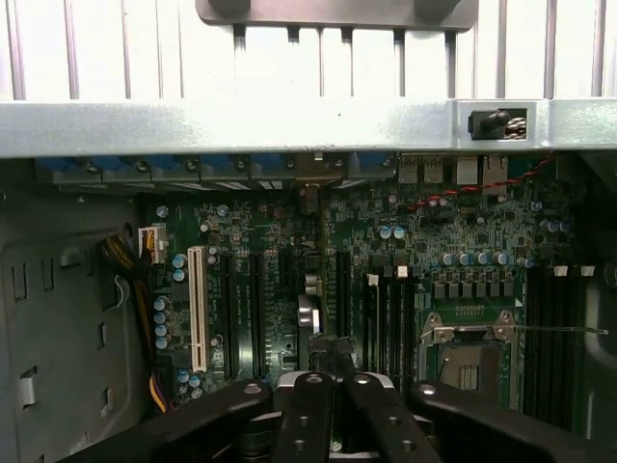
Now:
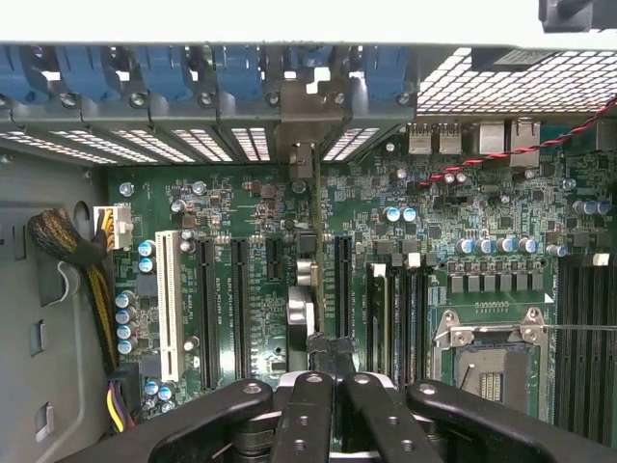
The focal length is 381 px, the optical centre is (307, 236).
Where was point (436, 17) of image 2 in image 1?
[400, 132]
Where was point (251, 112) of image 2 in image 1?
[273, 174]
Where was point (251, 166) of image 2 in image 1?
[265, 192]
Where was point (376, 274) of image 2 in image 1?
[370, 283]
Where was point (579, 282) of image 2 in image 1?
[544, 289]
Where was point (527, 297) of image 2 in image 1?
[500, 302]
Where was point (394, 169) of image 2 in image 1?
[387, 194]
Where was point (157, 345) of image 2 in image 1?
[188, 341]
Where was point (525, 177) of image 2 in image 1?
[498, 202]
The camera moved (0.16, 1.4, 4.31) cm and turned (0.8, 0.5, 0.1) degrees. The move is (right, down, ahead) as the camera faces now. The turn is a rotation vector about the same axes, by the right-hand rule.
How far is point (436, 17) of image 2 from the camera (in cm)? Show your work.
Same point in image 1: (400, 132)
Lens distortion: small
With the camera's turn undone = (400, 132) rotated by (-0.8, -0.5, -0.1) degrees = (396, 138)
Shift in y = 138 - 17 = 121 px
Pixels from centre = 138 - 236 = -98 px
Depth = (focal length * move down - pixels from centre * move ahead) / shift = (381 * 1.4 - (-98) * 4.31) / 121 = (533.4 - (-422.38)) / 121 = 955.78 / 121 = 7.9 cm
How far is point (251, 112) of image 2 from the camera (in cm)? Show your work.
Same point in image 1: (273, 174)
Lens distortion: small
With the camera's turn undone = (273, 174) rotated by (-0.8, -0.5, -0.1) degrees = (270, 179)
Shift in y = 179 - 112 = 67 px
Pixels from centre = 179 - 236 = -57 px
Depth = (focal length * move down - pixels from centre * move ahead) / shift = (381 * 1.4 - (-57) * 4.31) / 67 = (533.4 - (-245.67)) / 67 = 779.07 / 67 = 11.6 cm
